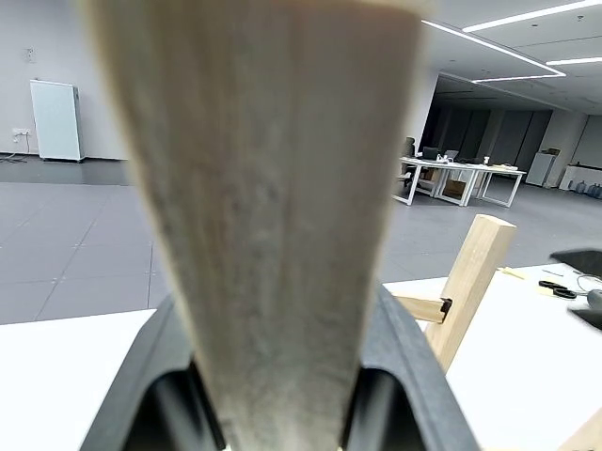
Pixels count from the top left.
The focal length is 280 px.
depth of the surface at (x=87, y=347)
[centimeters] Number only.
38.5
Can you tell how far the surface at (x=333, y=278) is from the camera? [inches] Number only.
1.9
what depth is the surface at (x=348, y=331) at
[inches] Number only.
2.1
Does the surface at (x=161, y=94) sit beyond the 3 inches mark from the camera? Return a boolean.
False
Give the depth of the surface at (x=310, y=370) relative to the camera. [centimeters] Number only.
5.7
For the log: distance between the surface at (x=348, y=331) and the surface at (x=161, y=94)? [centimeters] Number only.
4.8
